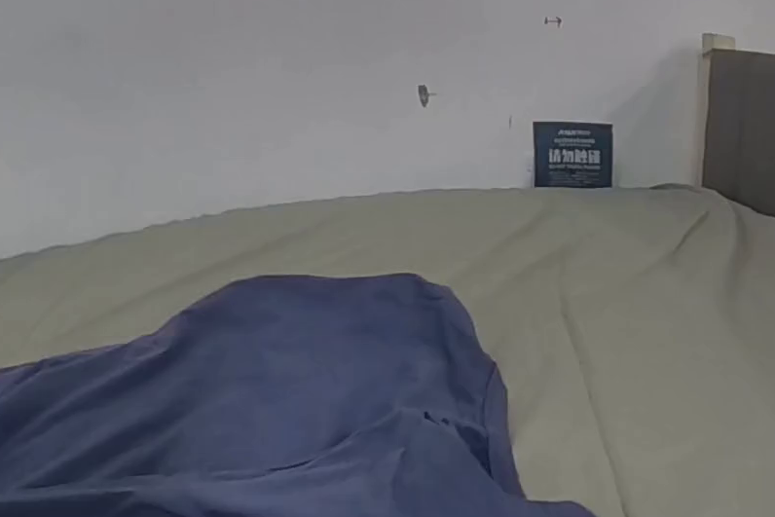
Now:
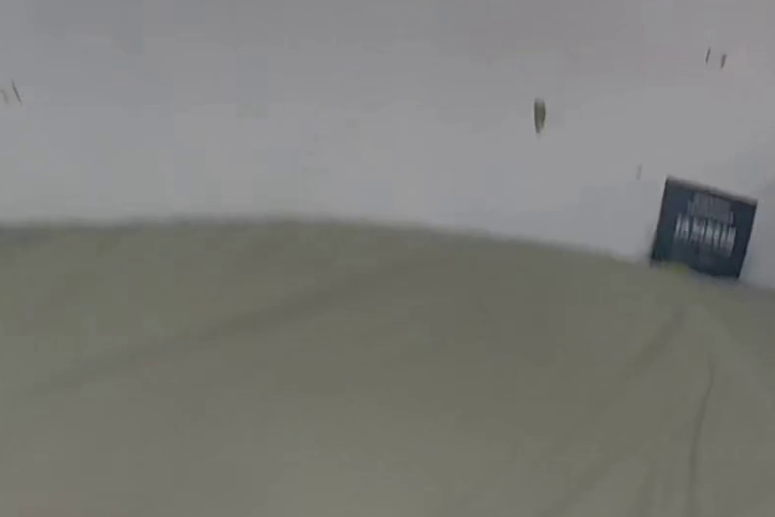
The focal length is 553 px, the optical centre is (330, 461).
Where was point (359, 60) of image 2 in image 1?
[276, 77]
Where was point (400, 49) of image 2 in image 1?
[306, 63]
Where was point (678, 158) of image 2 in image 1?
[539, 104]
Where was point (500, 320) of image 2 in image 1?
[417, 233]
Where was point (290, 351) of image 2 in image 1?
[275, 271]
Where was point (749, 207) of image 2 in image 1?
[606, 129]
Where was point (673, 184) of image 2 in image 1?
[539, 125]
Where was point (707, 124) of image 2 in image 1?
[555, 72]
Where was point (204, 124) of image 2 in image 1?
[159, 147]
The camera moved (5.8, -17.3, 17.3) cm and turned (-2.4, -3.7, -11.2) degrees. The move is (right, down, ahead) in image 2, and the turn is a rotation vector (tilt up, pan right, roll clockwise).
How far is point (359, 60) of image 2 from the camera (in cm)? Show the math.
In image 1: (276, 77)
Lens distortion: too large to triangulate
Depth ≈ 70.0 cm
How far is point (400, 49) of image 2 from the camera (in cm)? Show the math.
In image 1: (306, 63)
Lens distortion: too large to triangulate
Depth ≈ 67.5 cm
